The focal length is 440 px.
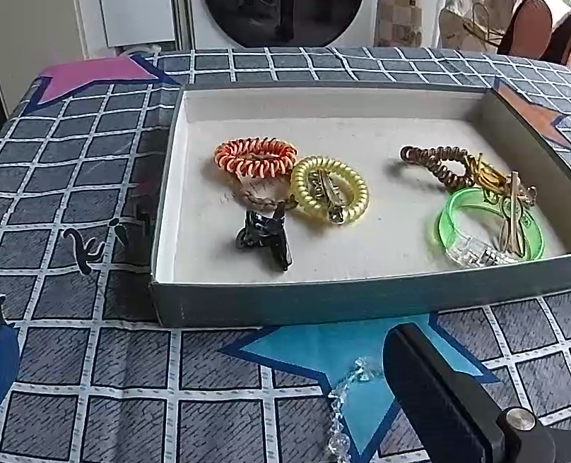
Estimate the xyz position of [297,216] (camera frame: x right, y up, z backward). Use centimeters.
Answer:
(0.7, 0.9, -27.2)

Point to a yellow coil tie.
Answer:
[328, 188]

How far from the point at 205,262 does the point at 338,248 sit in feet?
0.254

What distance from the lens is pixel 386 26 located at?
4.419 ft

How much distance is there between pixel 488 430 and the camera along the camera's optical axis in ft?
0.237

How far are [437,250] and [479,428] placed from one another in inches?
7.70

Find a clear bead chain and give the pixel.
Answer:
(338, 447)

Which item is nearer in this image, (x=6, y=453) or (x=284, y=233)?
(x=6, y=453)

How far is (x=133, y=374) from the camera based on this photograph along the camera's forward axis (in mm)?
189

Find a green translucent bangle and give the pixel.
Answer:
(487, 231)

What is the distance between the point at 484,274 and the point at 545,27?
88.1cm

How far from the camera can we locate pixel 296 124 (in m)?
0.357

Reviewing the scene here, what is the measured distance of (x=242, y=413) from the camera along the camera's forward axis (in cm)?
18.2

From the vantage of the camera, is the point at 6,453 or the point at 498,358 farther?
the point at 498,358

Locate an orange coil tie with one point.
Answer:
(256, 154)

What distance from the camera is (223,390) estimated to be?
0.190 metres

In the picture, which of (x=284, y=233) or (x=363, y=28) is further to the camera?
(x=363, y=28)

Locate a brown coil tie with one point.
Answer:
(434, 161)

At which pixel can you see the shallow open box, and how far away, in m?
(336, 299), 0.205 m

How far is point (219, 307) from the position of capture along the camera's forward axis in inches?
7.91

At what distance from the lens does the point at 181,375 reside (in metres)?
0.193

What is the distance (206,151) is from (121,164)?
0.216 feet

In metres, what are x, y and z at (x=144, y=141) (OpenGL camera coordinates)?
(-0.113, 0.073, -0.334)
